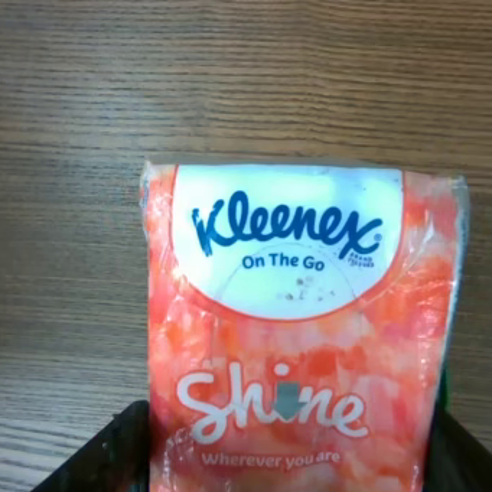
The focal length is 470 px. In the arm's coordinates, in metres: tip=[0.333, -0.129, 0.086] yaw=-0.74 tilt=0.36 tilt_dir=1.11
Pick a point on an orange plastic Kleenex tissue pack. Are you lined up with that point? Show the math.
Orange plastic Kleenex tissue pack: at (306, 253)
Spot straight below the gripper: (279, 426)
Error right in the image ≈ 0.006 m
Error up in the image ≈ 0.037 m
Image right, in the arm's axes = (cos(yaw), sin(yaw)) = (cos(-0.74), sin(-0.74)) = (0.738, -0.674)
Image up, in the arm's axes = (-sin(yaw), cos(yaw)) = (0.674, 0.738)
Move = error right × image right + error up × image up = 0.006 × (0.738, -0.674) + 0.037 × (0.674, 0.738) = (0.029, 0.023) m
Goal = tip + move = (0.333, -0.129) + (0.029, 0.023) = (0.362, -0.106) m
Distance to move = √(0.029² + 0.023²) = 0.037 m
Lined up (within 0.02 m)? 0.037 ≥ 0.02, so no
